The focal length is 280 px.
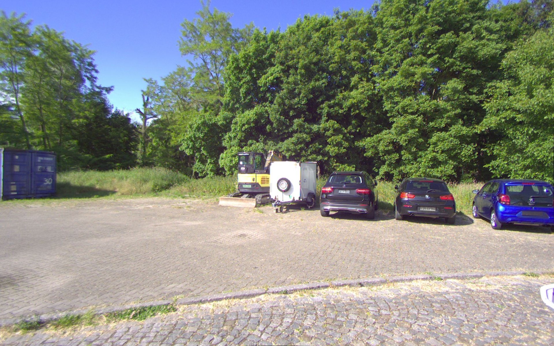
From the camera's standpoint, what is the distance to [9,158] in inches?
580

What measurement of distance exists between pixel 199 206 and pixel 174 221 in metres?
3.11

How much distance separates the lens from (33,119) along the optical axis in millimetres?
28156

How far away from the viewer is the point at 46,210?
10.5m

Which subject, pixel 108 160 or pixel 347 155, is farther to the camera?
pixel 108 160

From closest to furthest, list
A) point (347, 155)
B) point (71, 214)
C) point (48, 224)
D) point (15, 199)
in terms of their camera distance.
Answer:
point (48, 224) < point (71, 214) < point (15, 199) < point (347, 155)

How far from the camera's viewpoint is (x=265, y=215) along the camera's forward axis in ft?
33.2

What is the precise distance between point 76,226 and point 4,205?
706 cm

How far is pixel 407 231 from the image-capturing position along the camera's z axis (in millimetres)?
7593

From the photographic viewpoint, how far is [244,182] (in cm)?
1393

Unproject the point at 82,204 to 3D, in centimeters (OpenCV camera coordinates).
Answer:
(-869, 126, 1256)

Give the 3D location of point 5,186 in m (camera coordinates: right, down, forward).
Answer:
(-14.03, 0.54, 14.54)

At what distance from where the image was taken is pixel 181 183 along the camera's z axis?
69.6 ft

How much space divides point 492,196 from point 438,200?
1.44 m

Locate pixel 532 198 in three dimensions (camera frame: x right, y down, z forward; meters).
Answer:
(7.07, 0.63, 7.93)

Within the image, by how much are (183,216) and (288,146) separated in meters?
13.4

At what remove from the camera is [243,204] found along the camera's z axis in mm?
12995

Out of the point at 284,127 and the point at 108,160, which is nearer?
the point at 284,127

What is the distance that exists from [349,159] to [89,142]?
27.5m

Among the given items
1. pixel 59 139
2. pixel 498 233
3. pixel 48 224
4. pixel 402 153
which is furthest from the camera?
pixel 59 139

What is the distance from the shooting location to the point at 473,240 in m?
6.80

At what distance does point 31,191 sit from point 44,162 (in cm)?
165

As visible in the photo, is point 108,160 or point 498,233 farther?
point 108,160
